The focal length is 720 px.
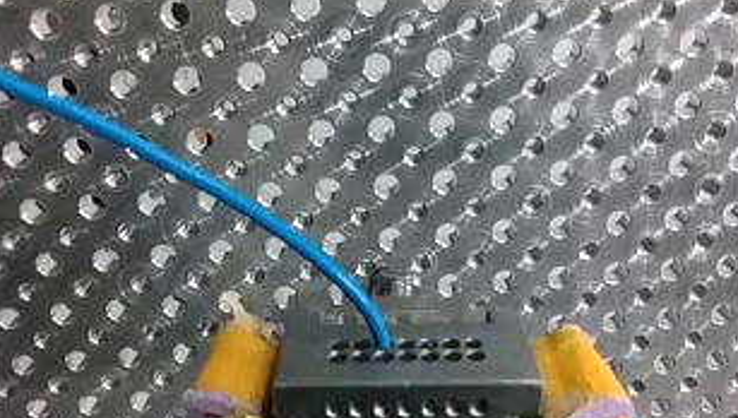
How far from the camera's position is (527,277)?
0.851 ft

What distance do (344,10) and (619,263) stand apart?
0.427 feet

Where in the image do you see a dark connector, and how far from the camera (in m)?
(460, 383), 0.109 m

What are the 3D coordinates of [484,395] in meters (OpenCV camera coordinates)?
(0.018, 0.029, 0.109)

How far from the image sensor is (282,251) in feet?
0.845

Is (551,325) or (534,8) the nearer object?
(534,8)

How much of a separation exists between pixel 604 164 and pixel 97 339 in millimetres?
193

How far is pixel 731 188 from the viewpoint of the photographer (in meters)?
0.246

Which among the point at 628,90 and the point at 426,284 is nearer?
the point at 628,90

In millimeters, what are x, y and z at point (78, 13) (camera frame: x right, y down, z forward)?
(-89, -60, 228)

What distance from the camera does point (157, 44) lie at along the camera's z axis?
23.1 cm

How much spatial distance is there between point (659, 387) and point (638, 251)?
6.1 centimetres

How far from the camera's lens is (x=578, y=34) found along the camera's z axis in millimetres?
229

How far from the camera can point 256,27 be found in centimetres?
22.9

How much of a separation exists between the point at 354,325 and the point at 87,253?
0.540 feet

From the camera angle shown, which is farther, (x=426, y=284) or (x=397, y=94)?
(x=426, y=284)

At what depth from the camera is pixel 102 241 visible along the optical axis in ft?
0.840

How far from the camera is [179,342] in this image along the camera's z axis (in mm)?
270
